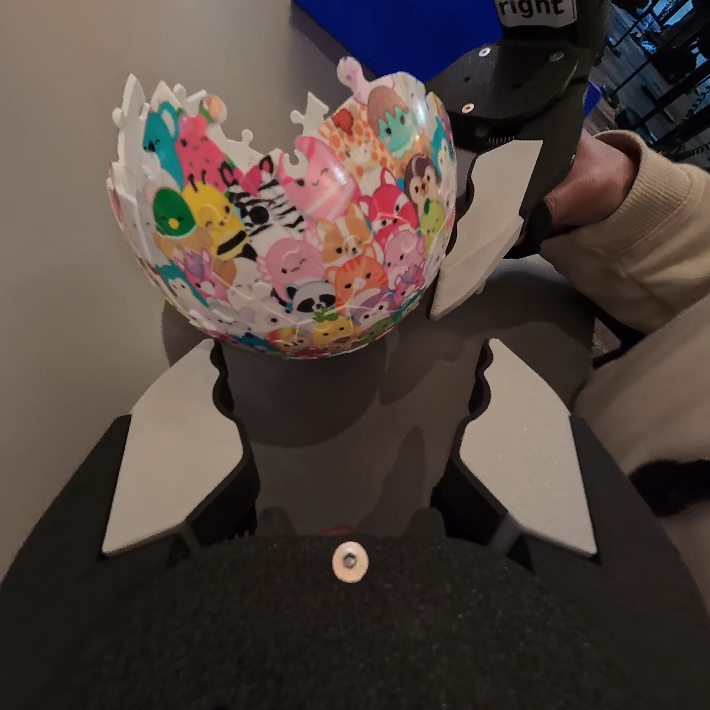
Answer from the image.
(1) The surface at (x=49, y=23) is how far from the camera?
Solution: Roughly 17.7 cm from the viewpoint.
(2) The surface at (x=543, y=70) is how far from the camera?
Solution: Roughly 14.2 cm from the viewpoint.
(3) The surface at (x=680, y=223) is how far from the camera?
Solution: Roughly 21.1 cm from the viewpoint.
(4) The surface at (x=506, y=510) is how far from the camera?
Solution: Roughly 6.0 cm from the viewpoint.
